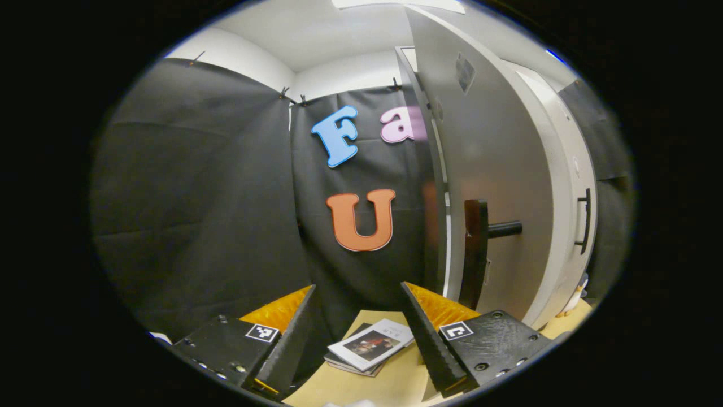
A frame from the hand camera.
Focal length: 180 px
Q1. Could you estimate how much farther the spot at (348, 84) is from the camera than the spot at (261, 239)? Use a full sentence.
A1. Along the depth axis, the spot at (348, 84) lies beyond the spot at (261, 239) by 26.0 cm.

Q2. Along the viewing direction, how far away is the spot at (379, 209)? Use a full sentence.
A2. The camera sees the spot at (379, 209) at a depth of 85.0 cm.

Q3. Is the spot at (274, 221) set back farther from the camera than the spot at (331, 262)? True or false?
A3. False

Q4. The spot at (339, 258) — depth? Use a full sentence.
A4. From the look of it, the spot at (339, 258) is 88.5 cm from the camera.

